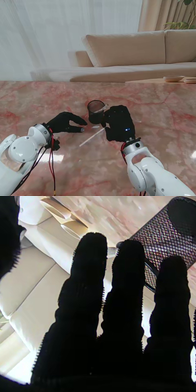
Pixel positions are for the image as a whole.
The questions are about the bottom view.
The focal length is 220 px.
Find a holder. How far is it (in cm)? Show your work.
Pixel: (176, 234)
Endpoints: (150, 219), (192, 264)
Size in the image = √((192 − 150)² + (264 − 219)²) = 62 px
Physical size ≈ 7.8 cm
Depth = focal length × physical size / size in the image = 220 × 7.8 / 62 = 27.7 cm
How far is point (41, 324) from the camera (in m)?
0.601
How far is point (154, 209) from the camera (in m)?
0.343
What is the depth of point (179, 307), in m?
0.118
